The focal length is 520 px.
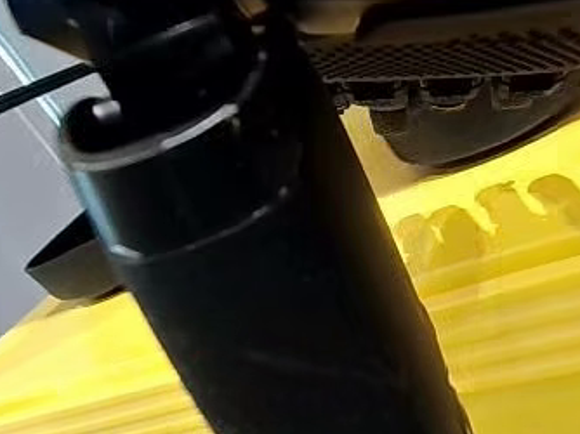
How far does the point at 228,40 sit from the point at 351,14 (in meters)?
0.01

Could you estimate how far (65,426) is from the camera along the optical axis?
29.4cm

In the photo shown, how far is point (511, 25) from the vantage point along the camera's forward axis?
57 millimetres

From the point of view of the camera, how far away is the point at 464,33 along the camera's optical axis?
0.195 ft

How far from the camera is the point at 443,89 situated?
0.10 meters

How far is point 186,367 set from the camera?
6.6cm

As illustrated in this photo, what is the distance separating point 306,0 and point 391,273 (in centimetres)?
3.4

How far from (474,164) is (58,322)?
0.35m

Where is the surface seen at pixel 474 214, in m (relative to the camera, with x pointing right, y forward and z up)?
(0.075, 0.201, 0.001)

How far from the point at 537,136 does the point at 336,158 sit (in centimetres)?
19.1

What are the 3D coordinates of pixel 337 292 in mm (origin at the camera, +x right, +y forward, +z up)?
(6, 61, -9)

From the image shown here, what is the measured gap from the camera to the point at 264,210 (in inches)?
2.24

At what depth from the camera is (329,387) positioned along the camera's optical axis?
64 mm

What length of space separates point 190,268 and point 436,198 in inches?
7.34

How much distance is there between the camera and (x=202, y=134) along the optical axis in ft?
0.18

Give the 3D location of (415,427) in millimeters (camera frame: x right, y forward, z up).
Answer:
(17, 68, -28)

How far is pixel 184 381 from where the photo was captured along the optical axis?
0.07 metres
